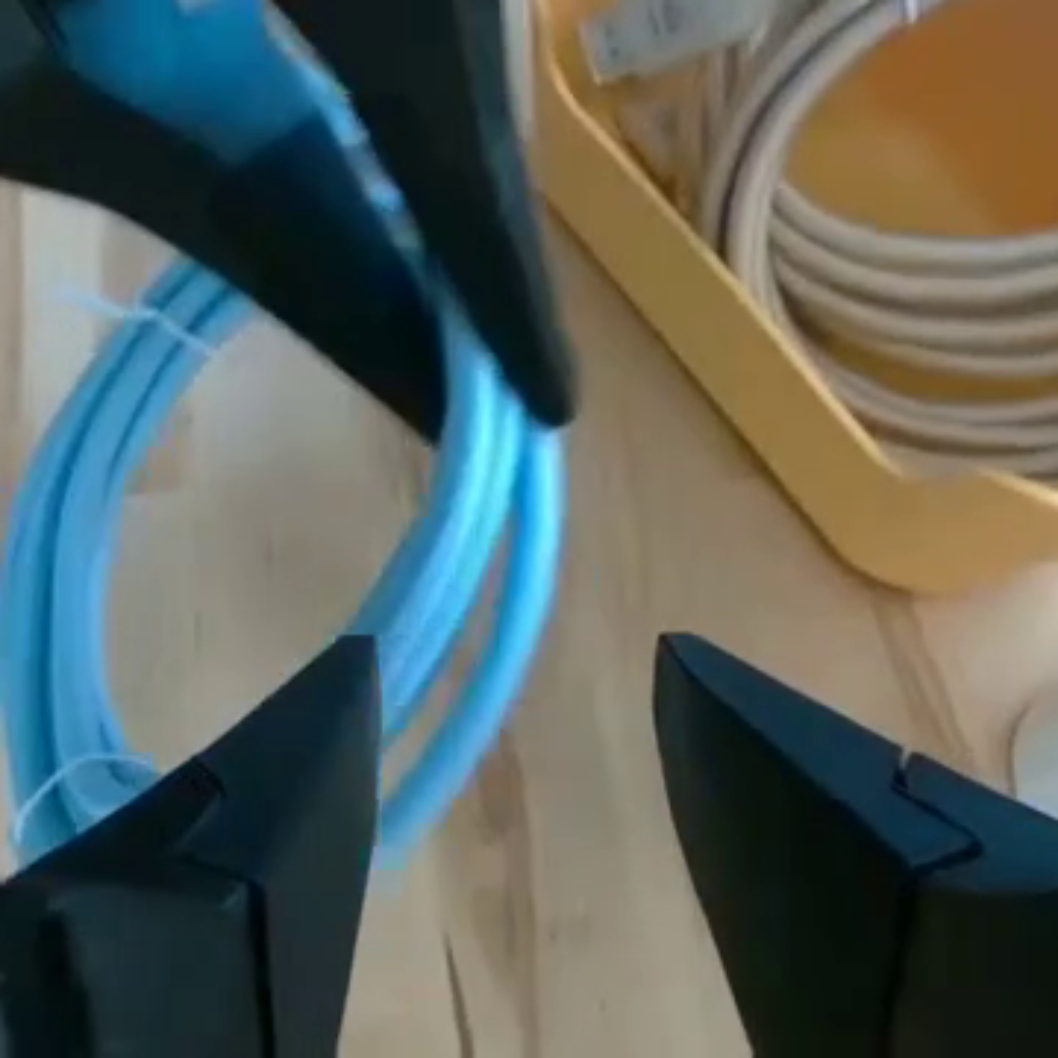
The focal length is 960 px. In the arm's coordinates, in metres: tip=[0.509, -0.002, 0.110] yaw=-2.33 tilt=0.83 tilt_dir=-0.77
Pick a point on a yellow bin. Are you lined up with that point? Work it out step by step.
Yellow bin: pixel (1012, 116)
Where the gripper would land if lowered vertically: (488, 839)
Error right in the image ≈ 0.143 m
Error up in the image ≈ 0.184 m
Image right, in the arm's axes = (cos(yaw), sin(yaw)) = (cos(-2.33), sin(-2.33)) = (-0.688, -0.725)
Image up, in the arm's axes = (-sin(yaw), cos(yaw)) = (0.725, -0.688)
Move = error right * image right + error up * image up = 0.143 * (-0.688, -0.725) + 0.184 * (0.725, -0.688) = (0.035, -0.230) m
New position = tip + move = (0.509, -0.002) + (0.035, -0.230) = (0.544, -0.232) m
Length of the move = sqrt(0.035^2 + (-0.230)^2) = 0.233 m
Lined up (within 0.02 m)? 0.233 >= 0.02, so no
